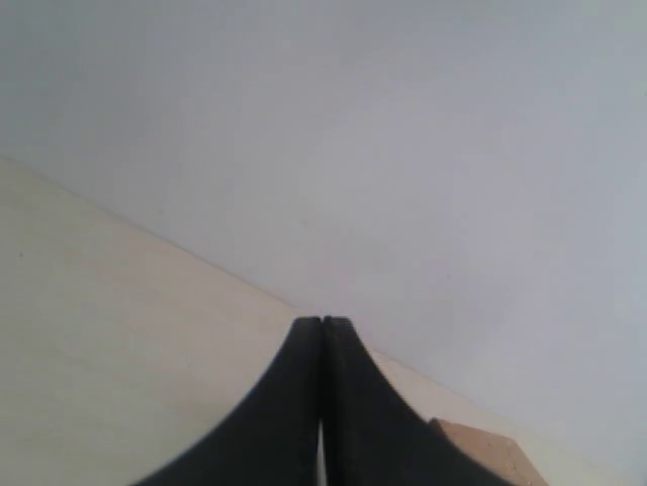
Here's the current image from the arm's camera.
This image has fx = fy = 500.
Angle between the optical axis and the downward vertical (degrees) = 75
